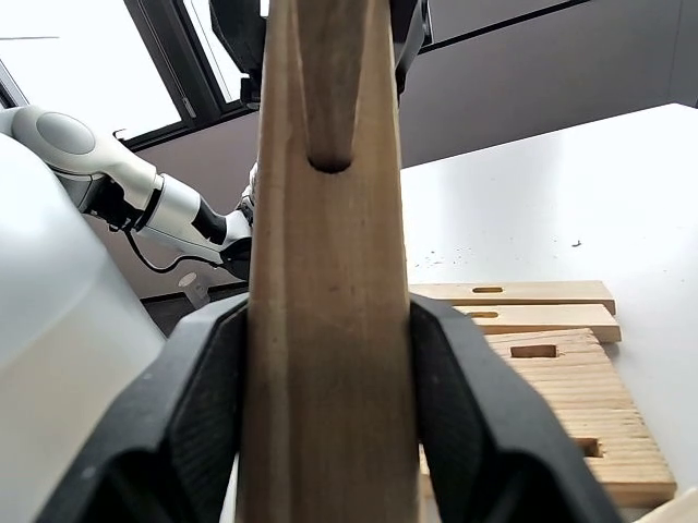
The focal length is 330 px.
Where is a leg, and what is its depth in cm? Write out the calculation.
Pixel: (328, 274)
Edge pixels: (252, 261), (406, 262)
Size in the image = √((406 - 252)² + (262 - 261)²) = 154 px
Real size ≈ 4.1 cm
Depth = focal length · real size / size in the image = 330 · 4.1 / 154 = 8.8 cm
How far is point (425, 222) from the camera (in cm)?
58.4
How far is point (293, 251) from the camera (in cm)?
8.7
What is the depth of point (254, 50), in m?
0.15
